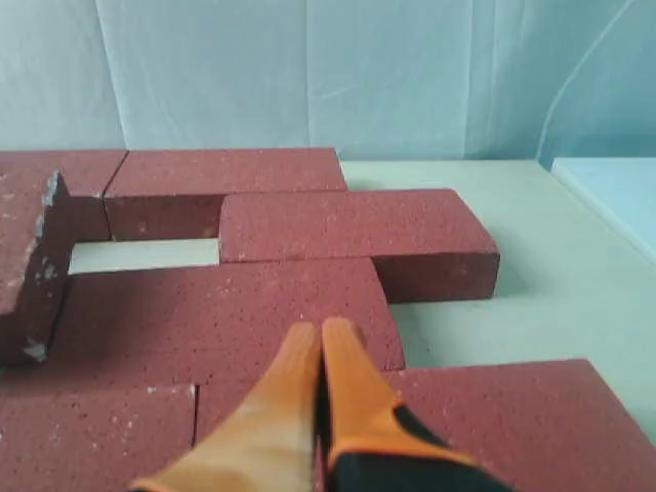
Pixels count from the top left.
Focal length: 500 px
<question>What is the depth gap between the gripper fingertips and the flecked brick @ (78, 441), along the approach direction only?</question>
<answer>4.0 inches</answer>
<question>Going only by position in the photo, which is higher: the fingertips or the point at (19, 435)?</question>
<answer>the fingertips</answer>
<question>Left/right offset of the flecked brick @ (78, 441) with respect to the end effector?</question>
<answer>4.8 inches left</answer>
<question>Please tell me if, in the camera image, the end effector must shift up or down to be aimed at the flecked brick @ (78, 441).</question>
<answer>down</answer>
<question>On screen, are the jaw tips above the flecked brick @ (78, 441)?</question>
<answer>yes</answer>
